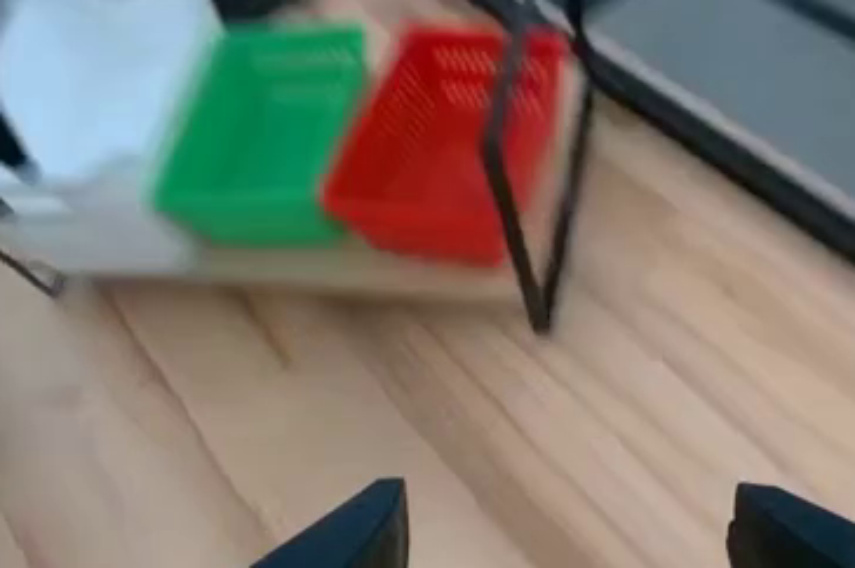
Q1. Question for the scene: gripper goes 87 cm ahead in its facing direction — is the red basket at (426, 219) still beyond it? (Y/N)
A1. N

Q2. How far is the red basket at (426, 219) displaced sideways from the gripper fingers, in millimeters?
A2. 58 mm to the left

